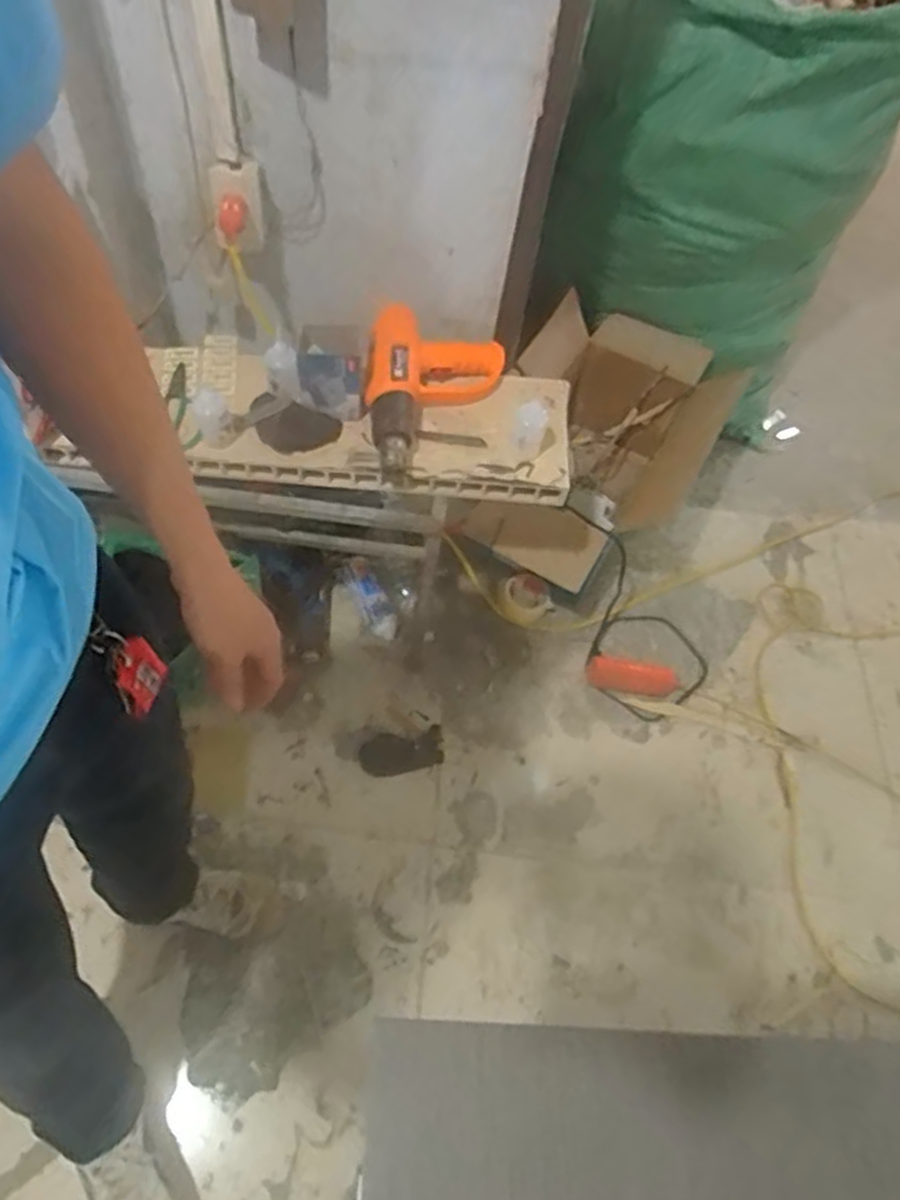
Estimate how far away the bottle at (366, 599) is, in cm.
149.4
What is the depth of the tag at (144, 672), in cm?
66.3
